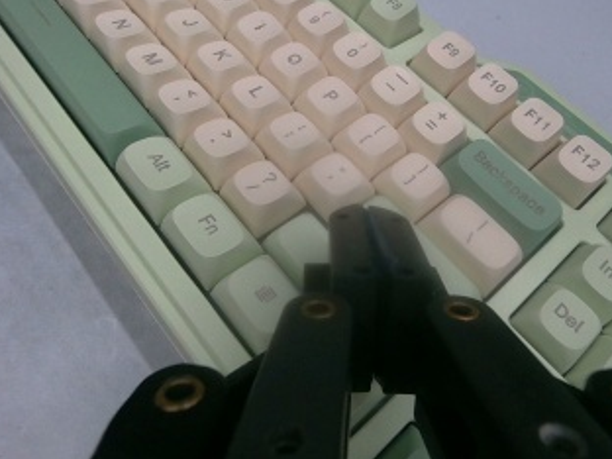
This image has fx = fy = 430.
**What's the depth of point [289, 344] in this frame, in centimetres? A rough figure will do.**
6

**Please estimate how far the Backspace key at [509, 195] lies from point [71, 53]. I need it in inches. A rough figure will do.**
5

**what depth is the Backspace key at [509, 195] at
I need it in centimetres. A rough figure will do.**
12

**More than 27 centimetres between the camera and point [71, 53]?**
no

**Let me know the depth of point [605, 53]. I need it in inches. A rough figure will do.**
9

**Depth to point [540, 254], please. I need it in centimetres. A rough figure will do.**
12

